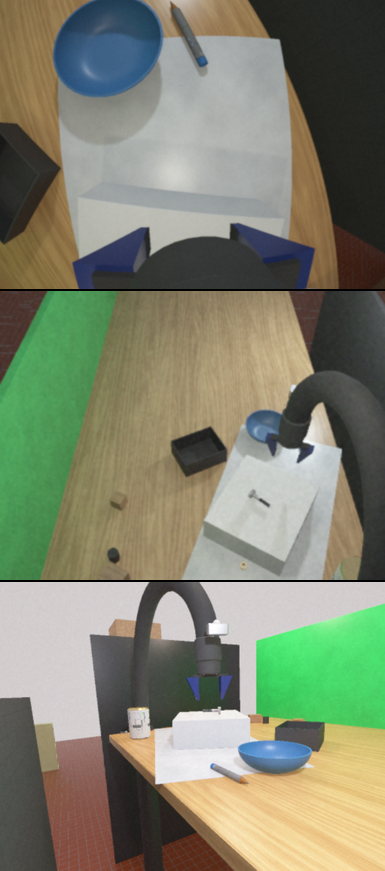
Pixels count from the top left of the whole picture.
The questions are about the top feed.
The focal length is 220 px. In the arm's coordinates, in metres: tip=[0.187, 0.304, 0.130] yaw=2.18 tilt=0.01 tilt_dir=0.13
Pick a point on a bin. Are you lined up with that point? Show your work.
Bin: pixel (9, 179)
Where the gripper would land: (186, 212)
Gap right in the picture ≈ -0.271 m
Gap up in the picture ≈ 0.020 m
Picture right, in the arm's axes = (cos(yaw), sin(yaw)) = (cos(2.18), sin(2.18)) = (-0.572, 0.820)
Picture up, in the arm's axes = (-sin(yaw), cos(yaw)) = (-0.820, -0.572)
Move = gap right × picture right + gap up × picture up = -0.271 × (-0.572, 0.820) + 0.020 × (-0.820, -0.572) = (0.139, -0.234) m
Goal = tip + move = (0.187, 0.304) + (0.139, -0.234) = (0.326, 0.070) m
Distance to move = √(0.139² + (-0.234)²) = 0.272 m
Lined up (within 0.02 m)? 0.272 ≥ 0.02, so no
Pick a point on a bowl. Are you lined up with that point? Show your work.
Bowl: pixel (107, 46)
Where the gripper would land: (186, 212)
Gap right in the picture ≈ -0.095 m
Gap up in the picture ≈ 0.199 m
Picture right, in the arm's axes = (cos(yaw), sin(yaw)) = (cos(2.18), sin(2.18)) = (-0.572, 0.820)
Picture up, in the arm's axes = (-sin(yaw), cos(yaw)) = (-0.820, -0.572)
Move = gap right × picture right + gap up × picture up = -0.095 × (-0.572, 0.820) + 0.199 × (-0.820, -0.572) = (-0.109, -0.192) m
Goal = tip + move = (0.187, 0.304) + (-0.109, -0.192) = (0.078, 0.112) m
Distance to move = √((-0.109)² + (-0.192)²) = 0.221 m
Lined up (within 0.02 m)? 0.221 ≥ 0.02, so no
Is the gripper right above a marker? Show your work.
Marker: pixel (189, 35)
Where the gripper would land: (186, 212)
Gap right in the picture ≈ 0.013 m
Gap up in the picture ≈ 0.202 m
Picture right, in the arm's axes = (cos(yaw), sin(yaw)) = (cos(2.18), sin(2.18)) = (-0.572, 0.820)
Picture up, in the arm's axes = (-sin(yaw), cos(yaw)) = (-0.820, -0.572)
Move = gap right × picture right + gap up × picture up = 0.013 × (-0.572, 0.820) + 0.202 × (-0.820, -0.572) = (-0.173, -0.105) m
Goal = tip + move = (0.187, 0.304) + (-0.173, -0.105) = (0.014, 0.199) m
Distance to move = √((-0.173)² + (-0.105)²) = 0.202 m
Lined up (within 0.02 m)? 0.202 ≥ 0.02, so no
